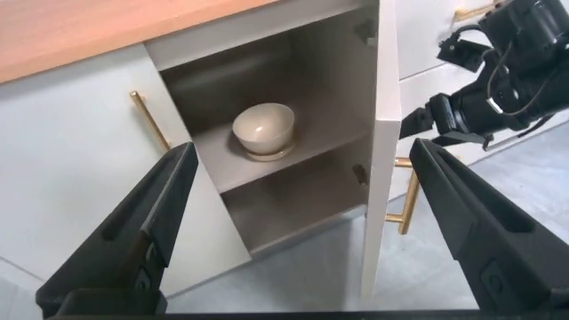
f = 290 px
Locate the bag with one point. Not visible.
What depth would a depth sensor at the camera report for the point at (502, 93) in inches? 11.5
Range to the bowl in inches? 28.2
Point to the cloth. Not in view.
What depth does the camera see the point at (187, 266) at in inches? 29.3
